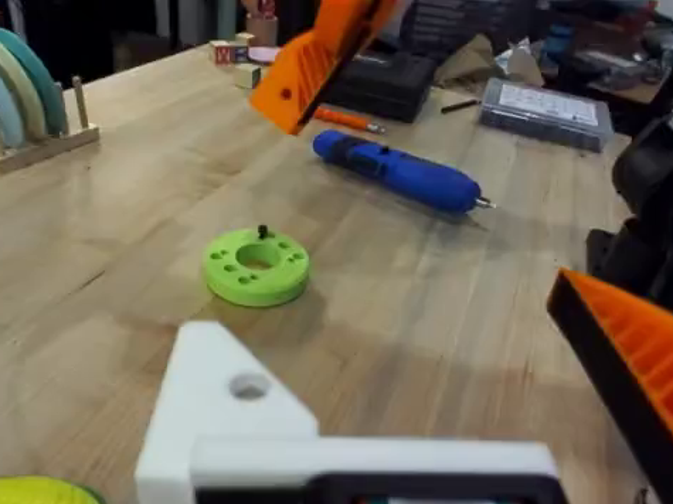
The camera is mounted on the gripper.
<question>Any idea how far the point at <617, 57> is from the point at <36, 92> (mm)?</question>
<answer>I'd say 1419 mm.</answer>
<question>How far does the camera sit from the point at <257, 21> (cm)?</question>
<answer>About 95.0 cm from the camera.</answer>
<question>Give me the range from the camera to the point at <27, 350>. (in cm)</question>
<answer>33.9 cm.</answer>
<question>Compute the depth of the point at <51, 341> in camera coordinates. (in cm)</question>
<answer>It's roughly 34.8 cm from the lens.</answer>
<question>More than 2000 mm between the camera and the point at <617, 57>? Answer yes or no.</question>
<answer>no</answer>
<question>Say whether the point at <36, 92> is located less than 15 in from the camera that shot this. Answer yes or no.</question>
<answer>no</answer>
